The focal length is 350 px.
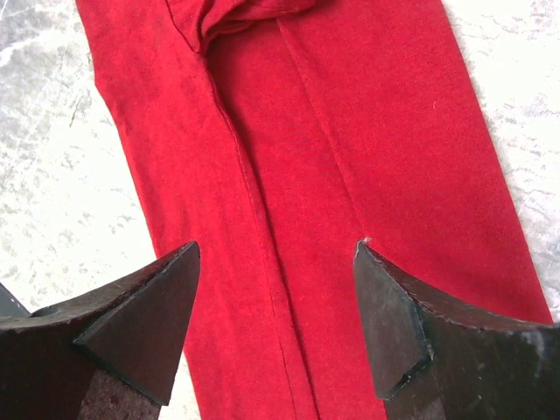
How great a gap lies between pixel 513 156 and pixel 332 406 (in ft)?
0.714

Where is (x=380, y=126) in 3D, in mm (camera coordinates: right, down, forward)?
(60, -53, 222)

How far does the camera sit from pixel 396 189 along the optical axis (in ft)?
0.737

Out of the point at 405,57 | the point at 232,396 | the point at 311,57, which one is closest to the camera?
the point at 405,57

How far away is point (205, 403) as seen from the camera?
12.22 inches

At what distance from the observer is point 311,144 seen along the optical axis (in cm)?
24.1

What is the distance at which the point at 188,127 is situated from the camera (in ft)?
0.898

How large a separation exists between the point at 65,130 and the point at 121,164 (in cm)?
8.0

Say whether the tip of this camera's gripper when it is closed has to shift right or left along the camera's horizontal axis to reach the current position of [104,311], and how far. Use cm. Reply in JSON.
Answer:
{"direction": "left", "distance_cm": 3.6}

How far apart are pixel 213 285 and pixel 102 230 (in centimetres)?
13.5

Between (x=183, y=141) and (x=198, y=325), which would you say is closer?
(x=183, y=141)

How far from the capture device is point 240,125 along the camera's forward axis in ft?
0.846

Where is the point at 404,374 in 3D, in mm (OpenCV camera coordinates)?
(28, 40, 83)

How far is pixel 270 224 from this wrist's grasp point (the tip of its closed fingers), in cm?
11.3

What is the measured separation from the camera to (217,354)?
0.301 m

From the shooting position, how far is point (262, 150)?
254mm

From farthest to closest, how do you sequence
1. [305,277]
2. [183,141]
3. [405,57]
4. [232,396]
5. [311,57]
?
1. [232,396]
2. [183,141]
3. [305,277]
4. [311,57]
5. [405,57]

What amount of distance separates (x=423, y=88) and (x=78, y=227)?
0.344 metres

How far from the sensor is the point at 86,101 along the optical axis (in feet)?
1.054

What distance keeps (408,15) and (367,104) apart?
0.056 metres

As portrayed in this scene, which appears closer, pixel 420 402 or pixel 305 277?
pixel 420 402

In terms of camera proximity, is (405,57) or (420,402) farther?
(405,57)

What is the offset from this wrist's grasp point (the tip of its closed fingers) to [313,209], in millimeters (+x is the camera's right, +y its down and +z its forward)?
(24, -17, 99)

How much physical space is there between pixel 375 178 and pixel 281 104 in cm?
8.4

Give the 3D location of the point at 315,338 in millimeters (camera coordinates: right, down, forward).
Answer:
(22, 99, 262)

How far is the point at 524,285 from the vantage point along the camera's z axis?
7.96 inches

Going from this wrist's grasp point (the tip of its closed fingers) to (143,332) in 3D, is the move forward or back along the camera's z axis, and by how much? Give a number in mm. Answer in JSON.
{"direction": "back", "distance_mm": 56}
